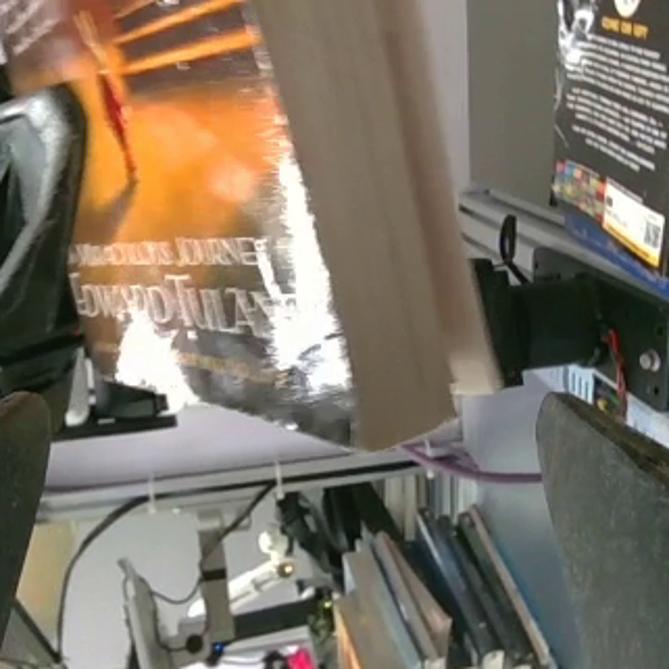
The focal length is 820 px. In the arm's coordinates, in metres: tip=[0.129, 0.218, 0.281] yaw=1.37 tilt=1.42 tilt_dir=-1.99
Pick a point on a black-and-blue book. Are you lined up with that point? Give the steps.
Black-and-blue book: pixel (647, 57)
Where the gripper would land if lowered vertically: (292, 403)
Gap right in the picture ≈ -0.270 m, after correcting for the viewing angle (in raw pixels, the point is right of the landing spot)
Gap up in the picture ≈ -0.052 m, after correcting for the viewing angle (in raw pixels, the point is above the landing spot)
Picture right, in the arm's axes = (cos(yaw), sin(yaw)) = (cos(1.37), sin(1.37)) = (0.199, 0.980)
Picture up, in the arm's axes = (-sin(yaw), cos(yaw)) = (-0.980, 0.199)
Move = gap right × picture right + gap up × picture up = -0.270 × (0.199, 0.980) + (-0.052) × (-0.980, 0.199) = (-0.003, -0.275) m
Target = tip + move = (0.129, 0.218) + (-0.003, -0.275) = (0.126, -0.057) m
Distance to move = √((-0.003)² + (-0.275)²) = 0.275 m
Lined up (within 0.02 m)? 0.275 ≥ 0.02, so no
